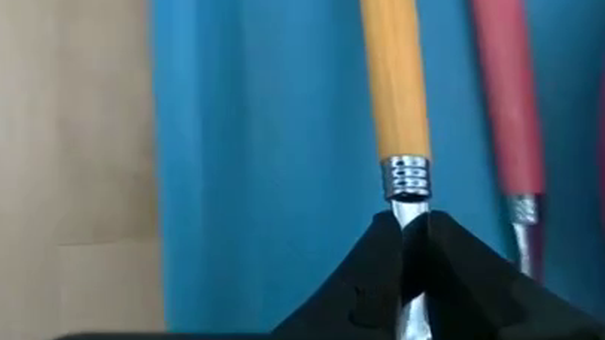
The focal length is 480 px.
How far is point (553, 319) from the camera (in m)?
0.060
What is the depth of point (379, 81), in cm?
11.1
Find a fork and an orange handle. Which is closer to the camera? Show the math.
Fork: at (496, 58), depth ≈ 14.9 cm
Orange handle: at (380, 29), depth ≈ 11.3 cm
Compare the depths: 11.3 < 14.9
Answer: orange handle
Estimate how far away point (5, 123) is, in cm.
11.7
